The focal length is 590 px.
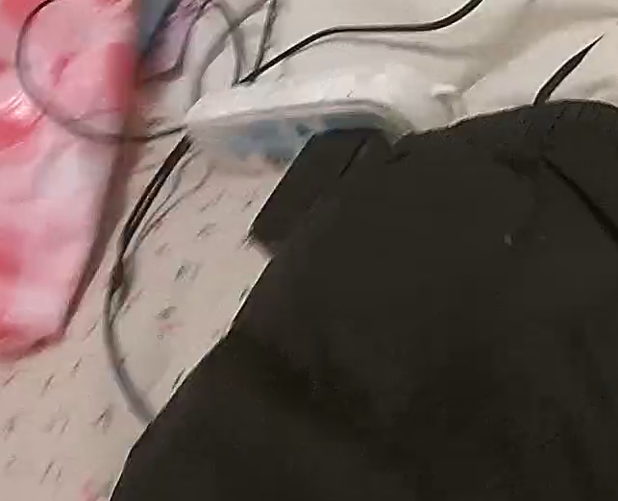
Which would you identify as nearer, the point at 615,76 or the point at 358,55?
the point at 615,76

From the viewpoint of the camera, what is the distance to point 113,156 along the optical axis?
39.9 centimetres

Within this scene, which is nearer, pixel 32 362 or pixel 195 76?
pixel 32 362

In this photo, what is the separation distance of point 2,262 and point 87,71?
15.2 centimetres

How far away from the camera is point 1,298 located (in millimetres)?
356

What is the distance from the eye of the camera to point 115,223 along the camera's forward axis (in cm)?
38.7

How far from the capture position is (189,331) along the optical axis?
283 mm

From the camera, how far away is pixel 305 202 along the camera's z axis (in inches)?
10.19

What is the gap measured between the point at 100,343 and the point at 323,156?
0.163m

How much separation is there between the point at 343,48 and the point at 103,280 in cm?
20.2

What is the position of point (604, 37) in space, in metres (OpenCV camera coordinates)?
(0.127, -0.101, 0.228)

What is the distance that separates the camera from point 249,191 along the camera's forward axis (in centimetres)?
33.7

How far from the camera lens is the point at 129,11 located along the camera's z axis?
41.9 cm

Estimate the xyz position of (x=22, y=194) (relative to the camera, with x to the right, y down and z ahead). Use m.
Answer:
(-0.193, -0.047, 0.371)

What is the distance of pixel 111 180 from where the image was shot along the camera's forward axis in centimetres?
40.0

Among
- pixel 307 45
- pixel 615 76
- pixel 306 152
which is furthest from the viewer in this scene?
pixel 307 45

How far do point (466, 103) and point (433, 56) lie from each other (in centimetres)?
3.9

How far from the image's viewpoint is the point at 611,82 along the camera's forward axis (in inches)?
8.22

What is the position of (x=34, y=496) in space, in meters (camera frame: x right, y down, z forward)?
(-0.147, 0.123, 0.267)

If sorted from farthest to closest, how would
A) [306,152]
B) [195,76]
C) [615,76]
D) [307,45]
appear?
[195,76]
[307,45]
[306,152]
[615,76]

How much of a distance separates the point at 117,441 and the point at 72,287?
0.140 meters

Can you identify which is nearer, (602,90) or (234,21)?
(602,90)

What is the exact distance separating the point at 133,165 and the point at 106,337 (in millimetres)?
139
